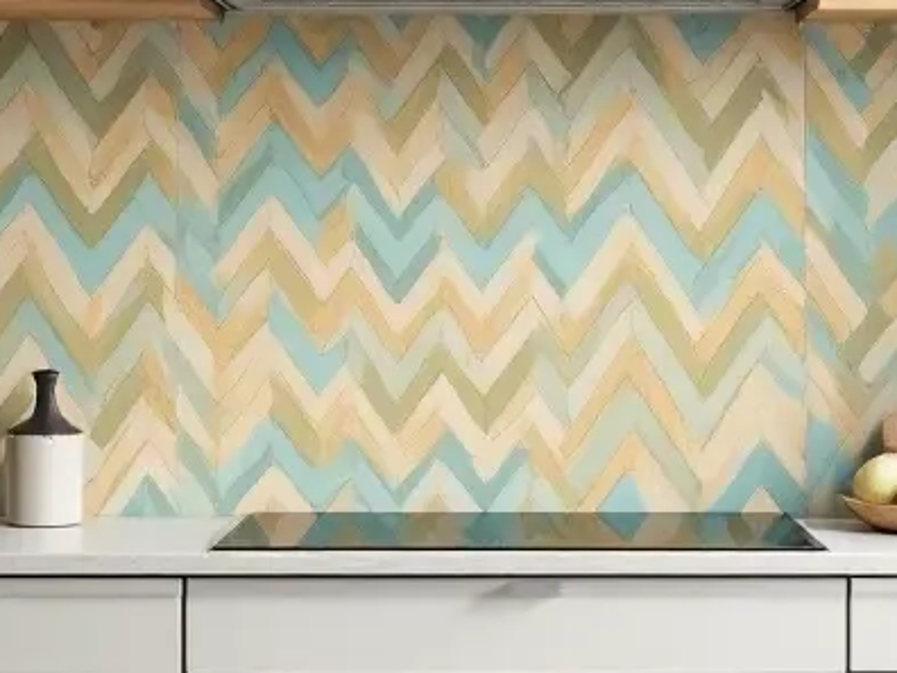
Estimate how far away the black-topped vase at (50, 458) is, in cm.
354.7
